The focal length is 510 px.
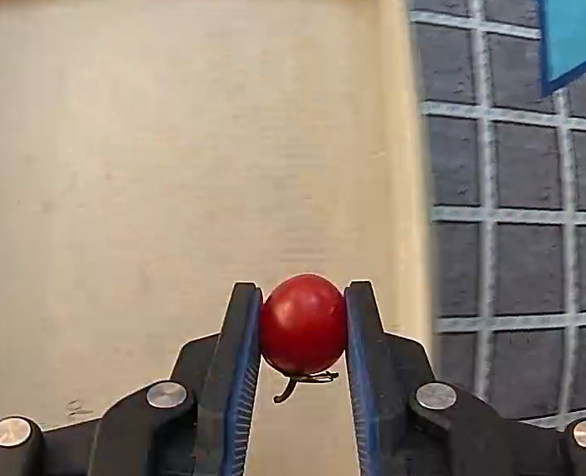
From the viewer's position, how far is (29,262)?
0.182 m

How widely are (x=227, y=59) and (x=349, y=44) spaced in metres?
0.050

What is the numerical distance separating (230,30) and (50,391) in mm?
162

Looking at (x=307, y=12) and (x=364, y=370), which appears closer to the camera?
(x=364, y=370)

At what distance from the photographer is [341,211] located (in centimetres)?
19.1

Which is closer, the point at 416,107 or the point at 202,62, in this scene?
the point at 416,107

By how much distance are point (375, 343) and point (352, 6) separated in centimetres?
16.0

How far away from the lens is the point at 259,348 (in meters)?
0.110

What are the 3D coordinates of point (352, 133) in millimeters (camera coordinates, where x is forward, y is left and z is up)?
(195, -23, 40)

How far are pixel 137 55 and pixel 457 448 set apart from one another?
186mm

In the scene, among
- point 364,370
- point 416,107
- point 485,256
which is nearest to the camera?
point 364,370

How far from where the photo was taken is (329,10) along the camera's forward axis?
0.201m

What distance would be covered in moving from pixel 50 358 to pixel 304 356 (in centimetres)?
12.1

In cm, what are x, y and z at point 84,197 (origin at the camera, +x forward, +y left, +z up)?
(18.6, 8.0, 1.4)

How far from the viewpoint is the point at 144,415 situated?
0.248ft

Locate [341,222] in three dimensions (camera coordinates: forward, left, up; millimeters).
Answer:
(191, -18, 6)

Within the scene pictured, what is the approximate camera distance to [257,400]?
179 millimetres

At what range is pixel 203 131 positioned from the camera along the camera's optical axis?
192 millimetres

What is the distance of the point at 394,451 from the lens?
0.240 feet

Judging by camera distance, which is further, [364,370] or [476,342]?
[476,342]

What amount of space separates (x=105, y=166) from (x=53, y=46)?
6.3 centimetres

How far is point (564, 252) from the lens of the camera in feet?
0.640

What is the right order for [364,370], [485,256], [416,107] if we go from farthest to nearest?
[485,256] → [416,107] → [364,370]
